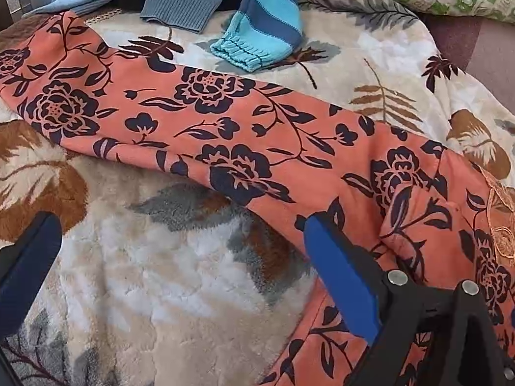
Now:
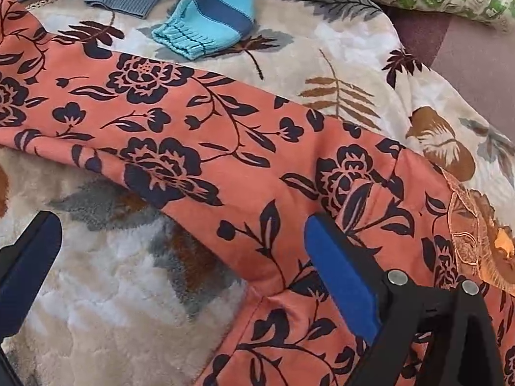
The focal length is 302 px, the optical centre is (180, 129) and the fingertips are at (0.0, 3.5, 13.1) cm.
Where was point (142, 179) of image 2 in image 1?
[226, 180]
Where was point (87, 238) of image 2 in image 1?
[168, 238]
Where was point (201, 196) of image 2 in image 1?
[276, 194]
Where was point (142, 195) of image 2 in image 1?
[226, 194]
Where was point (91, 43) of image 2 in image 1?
[153, 58]
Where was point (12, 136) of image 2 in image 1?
[90, 144]
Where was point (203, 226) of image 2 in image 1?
[283, 220]
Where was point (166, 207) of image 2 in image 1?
[250, 204]
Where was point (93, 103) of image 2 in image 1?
[163, 113]
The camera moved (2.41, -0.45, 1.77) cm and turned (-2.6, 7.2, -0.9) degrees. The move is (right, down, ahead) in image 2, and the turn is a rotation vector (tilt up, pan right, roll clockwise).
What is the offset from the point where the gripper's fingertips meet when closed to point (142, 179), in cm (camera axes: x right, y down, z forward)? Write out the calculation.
Match in image 1: (226, 180)
Lens distortion: small
With the camera's turn undone = (226, 180) rotated by (2.6, -7.2, 0.9) degrees = (187, 166)
Parallax in x = 187 − 142 = 45 px
Pixels from centre = 187 − 180 = 7 px
Depth = (focal length × move right − pixels from centre × move ahead) / parallax = (302 × 2.41 − 7 × 1.77) / 45 = (727.82 − 12.39) / 45 = 715.43 / 45 = 15.9 cm
Right of the camera = (x − centre x) × depth / focal length = (142 − 180) × 15.9 / 302 = -2.0 cm
Down from the camera = (y − centre y) × depth / focal length = (179 − 129) × 15.9 / 302 = 2.6 cm
Offset = (right, down, depth) − fingertips = (-2.0, 2.6, 15.9) − (0.0, 3.5, 13.1) = (-2.0, -0.9, 2.8) cm
Between the fingers? no
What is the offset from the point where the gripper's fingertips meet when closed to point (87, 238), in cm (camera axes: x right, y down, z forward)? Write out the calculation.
Match in image 1: (168, 238)
Lens distortion: too large to triangulate
Depth by eye ≈ 16.3 cm
Right of the camera ≈ -5.5 cm
Down from the camera ≈ 6.4 cm
Offset = (right, down, depth) − fingertips = (-5.5, 6.4, 16.3) − (0.0, 3.5, 13.1) = (-5.5, 2.9, 3.2) cm
Between the fingers? no
